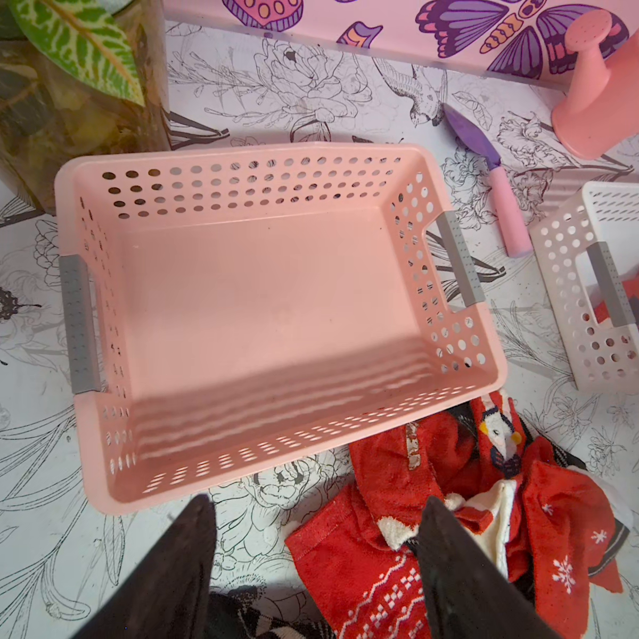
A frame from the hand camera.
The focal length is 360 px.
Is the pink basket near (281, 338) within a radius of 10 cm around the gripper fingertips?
No.
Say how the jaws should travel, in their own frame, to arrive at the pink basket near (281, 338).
Left: 3.4 cm, down: 7.5 cm, forward: 21.4 cm.
